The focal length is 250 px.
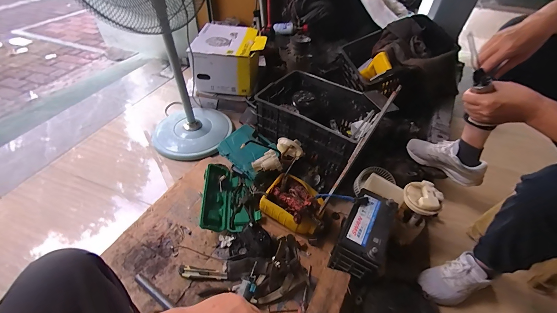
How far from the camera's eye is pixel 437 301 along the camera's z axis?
0.767 metres

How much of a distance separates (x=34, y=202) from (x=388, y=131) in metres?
1.546

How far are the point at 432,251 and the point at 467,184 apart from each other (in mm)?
296

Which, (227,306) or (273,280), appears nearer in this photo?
(227,306)

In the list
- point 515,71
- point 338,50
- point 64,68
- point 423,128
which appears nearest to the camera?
point 515,71

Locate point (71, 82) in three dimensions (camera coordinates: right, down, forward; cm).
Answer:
(-158.3, -56.5, 190.9)

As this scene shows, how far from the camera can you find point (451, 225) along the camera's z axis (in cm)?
96.9

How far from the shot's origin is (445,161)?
951 mm

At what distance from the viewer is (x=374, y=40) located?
143.1 cm

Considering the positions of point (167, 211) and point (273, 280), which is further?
point (167, 211)

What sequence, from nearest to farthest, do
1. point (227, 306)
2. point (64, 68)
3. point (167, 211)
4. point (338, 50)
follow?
point (227, 306)
point (167, 211)
point (338, 50)
point (64, 68)

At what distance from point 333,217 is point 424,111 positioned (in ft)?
2.520

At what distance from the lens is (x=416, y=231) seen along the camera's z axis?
0.888 metres

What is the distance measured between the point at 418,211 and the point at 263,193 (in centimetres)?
51.7

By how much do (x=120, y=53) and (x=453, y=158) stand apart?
246.6cm

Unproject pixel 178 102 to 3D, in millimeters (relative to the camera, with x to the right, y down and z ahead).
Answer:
(-594, -321, 1483)

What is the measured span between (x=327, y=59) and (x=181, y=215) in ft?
4.547

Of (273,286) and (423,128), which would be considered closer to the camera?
(273,286)

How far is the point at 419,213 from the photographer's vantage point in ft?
2.567

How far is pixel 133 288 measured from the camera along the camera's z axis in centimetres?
78.8

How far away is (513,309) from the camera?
781 millimetres

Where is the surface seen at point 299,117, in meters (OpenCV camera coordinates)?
(0.082, -0.154, 0.989)

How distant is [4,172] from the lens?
110.9cm
